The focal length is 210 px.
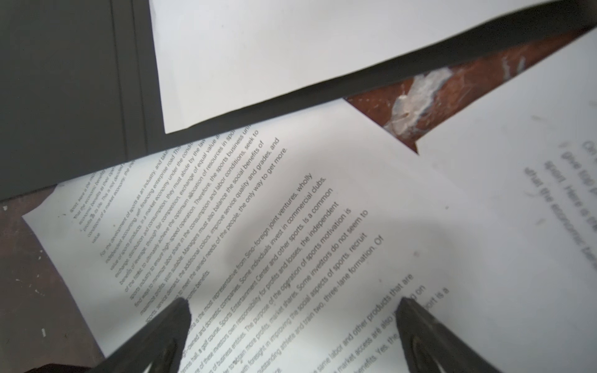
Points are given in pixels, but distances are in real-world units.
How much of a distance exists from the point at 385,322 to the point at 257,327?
6.7 centimetres

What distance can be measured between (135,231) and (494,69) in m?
0.21

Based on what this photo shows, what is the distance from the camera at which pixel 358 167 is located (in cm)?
10.2

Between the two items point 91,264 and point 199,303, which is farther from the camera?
point 91,264

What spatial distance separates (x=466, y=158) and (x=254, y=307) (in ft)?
0.41

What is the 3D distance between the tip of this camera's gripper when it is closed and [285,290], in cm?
1.9

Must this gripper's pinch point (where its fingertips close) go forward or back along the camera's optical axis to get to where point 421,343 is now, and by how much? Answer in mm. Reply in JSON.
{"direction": "back", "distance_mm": 17}

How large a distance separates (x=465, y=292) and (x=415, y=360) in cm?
3.4

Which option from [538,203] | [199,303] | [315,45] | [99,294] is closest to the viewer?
[538,203]

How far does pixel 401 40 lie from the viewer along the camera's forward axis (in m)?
0.10

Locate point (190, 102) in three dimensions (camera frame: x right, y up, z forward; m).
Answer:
(-0.062, 0.049, 0.130)

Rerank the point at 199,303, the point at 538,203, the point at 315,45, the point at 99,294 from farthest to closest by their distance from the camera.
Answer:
the point at 99,294
the point at 199,303
the point at 315,45
the point at 538,203

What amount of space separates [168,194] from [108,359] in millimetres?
90

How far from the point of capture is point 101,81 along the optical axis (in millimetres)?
154

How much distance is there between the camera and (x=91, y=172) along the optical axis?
15.8cm

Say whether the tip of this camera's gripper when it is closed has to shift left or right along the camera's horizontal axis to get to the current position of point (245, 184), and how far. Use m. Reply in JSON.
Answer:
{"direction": "left", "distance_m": 0.025}

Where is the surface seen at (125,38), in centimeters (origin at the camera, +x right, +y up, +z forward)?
(-11.6, 9.8, 14.7)

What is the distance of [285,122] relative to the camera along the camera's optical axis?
0.371 feet

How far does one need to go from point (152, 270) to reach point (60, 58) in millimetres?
178

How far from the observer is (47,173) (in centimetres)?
17.5

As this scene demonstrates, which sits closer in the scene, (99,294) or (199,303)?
(199,303)

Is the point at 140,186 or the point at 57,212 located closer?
the point at 140,186

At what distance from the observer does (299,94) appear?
0.11 m

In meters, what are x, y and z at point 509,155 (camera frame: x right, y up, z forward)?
(0.088, 0.012, 0.085)

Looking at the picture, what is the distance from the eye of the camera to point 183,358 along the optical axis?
134 millimetres

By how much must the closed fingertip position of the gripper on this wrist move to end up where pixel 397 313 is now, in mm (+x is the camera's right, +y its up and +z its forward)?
(49, -2, 0)

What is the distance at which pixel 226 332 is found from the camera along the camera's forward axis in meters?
0.12
